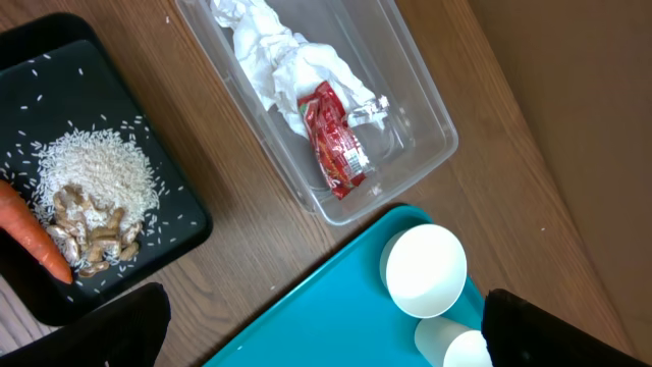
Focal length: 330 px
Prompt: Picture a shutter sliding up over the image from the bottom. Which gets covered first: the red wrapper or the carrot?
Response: the carrot

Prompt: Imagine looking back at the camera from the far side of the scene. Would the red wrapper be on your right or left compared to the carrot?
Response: left

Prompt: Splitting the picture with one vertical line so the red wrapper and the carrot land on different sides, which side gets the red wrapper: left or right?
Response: right

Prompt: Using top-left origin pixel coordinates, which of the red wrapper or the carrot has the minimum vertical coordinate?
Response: the red wrapper

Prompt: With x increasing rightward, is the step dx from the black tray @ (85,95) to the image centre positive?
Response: yes

